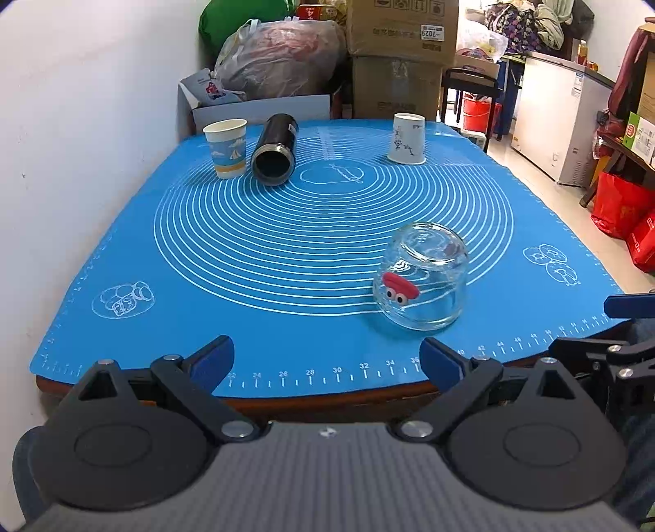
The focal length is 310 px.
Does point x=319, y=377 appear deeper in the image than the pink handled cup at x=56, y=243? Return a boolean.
I can't answer that: there isn't a pink handled cup in the photo.
If I'm looking through this camera, how far away is the black flask?
Somewhere near 39.1 cm.
Estimate the distance that separates point x=538, y=215 and the white freezer at x=557, y=123.
About 178.9 cm apart.
Locate the blue mat with one point.
x=328, y=229
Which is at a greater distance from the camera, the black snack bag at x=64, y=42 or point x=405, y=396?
I don't see a black snack bag.
